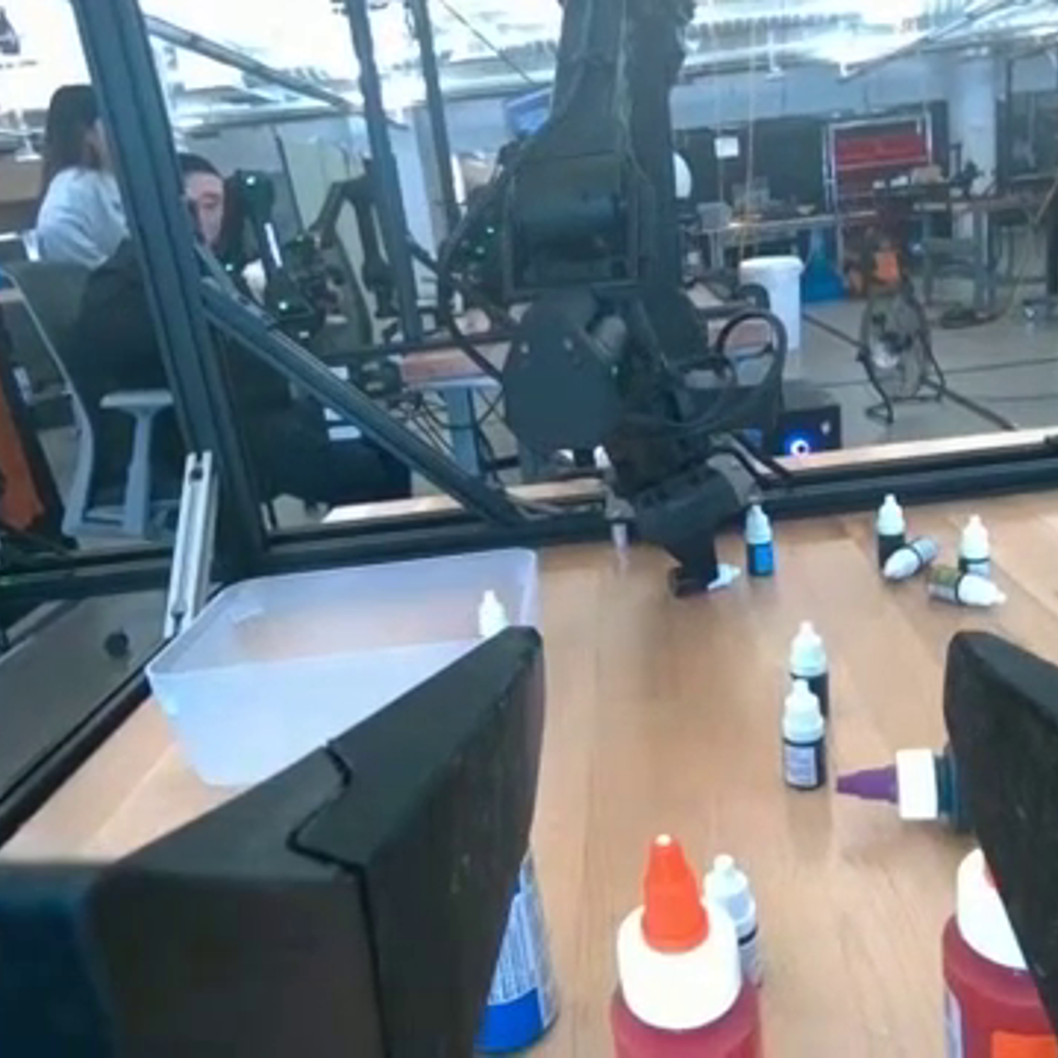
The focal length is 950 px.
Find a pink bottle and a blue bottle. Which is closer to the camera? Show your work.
Pink bottle: at (683, 1009), depth: about 20.5 cm
Blue bottle: at (521, 1003), depth: about 29.8 cm
Depths: 20.5 < 29.8
Answer: pink bottle
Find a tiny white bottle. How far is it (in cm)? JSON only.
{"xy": [736, 883], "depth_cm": 30.6}
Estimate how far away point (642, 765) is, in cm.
45.5
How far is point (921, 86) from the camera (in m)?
4.486
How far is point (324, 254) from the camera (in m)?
2.894
